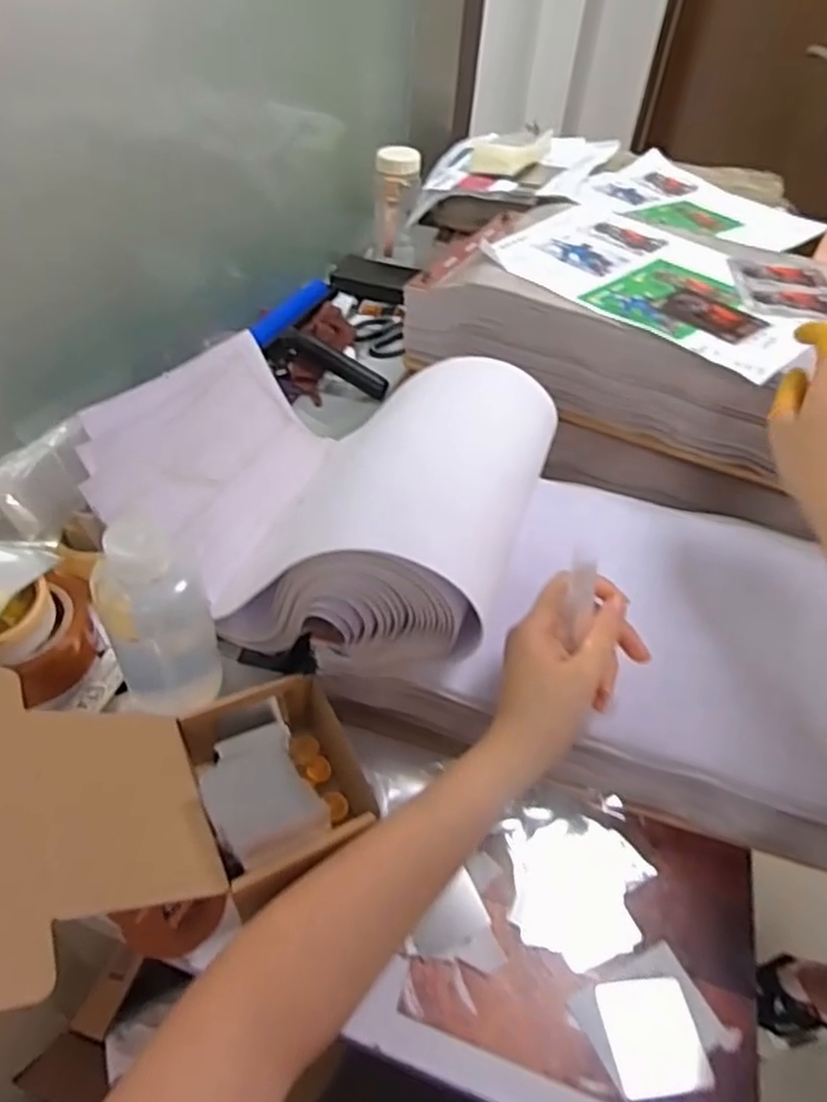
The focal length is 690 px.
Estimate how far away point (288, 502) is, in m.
0.533
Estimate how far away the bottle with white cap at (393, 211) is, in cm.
108.0
